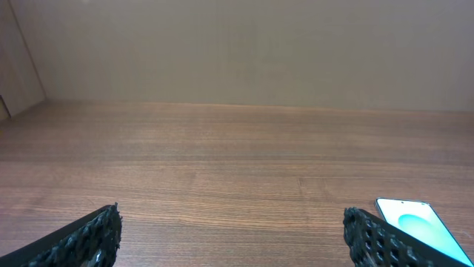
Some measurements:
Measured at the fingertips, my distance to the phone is 317 millimetres.
